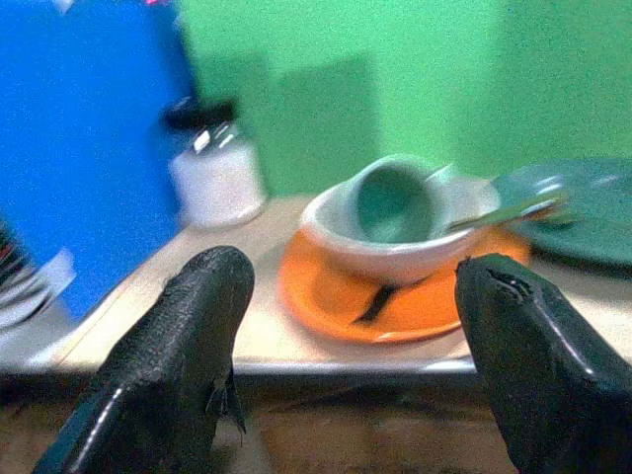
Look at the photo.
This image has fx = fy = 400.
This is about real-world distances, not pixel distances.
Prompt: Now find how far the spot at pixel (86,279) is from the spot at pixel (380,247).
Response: Measured in 3D, the distance from the spot at pixel (380,247) to the spot at pixel (86,279) is 11.5 inches.

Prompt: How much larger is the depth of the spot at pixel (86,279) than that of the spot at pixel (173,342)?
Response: The difference in camera distance, the spot at pixel (86,279) minus the spot at pixel (173,342), is 13.0 inches.

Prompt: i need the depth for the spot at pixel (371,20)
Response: The spot at pixel (371,20) is at a depth of 18.9 inches.

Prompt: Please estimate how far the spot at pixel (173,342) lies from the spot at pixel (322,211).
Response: The vector from the spot at pixel (173,342) to the spot at pixel (322,211) has a length of 11.4 inches.

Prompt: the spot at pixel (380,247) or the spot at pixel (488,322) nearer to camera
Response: In the comparison between the spot at pixel (380,247) and the spot at pixel (488,322), the closer to the camera is the spot at pixel (488,322).

